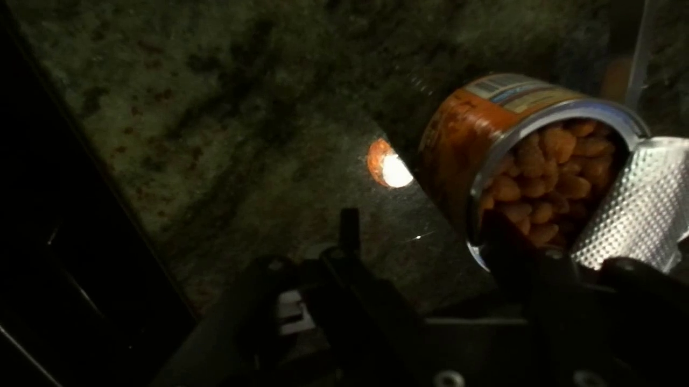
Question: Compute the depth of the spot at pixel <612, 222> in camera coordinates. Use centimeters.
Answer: 16.3 cm from the camera.

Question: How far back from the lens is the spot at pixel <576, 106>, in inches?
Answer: 5.8 in or so.

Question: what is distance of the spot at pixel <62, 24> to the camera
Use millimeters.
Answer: 161 mm.

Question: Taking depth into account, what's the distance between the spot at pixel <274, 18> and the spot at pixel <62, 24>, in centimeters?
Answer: Around 8.5 cm, point to point.

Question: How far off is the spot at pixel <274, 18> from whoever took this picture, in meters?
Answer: The spot at pixel <274, 18> sits about 0.174 m away.

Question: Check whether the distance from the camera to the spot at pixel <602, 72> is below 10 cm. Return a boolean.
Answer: false

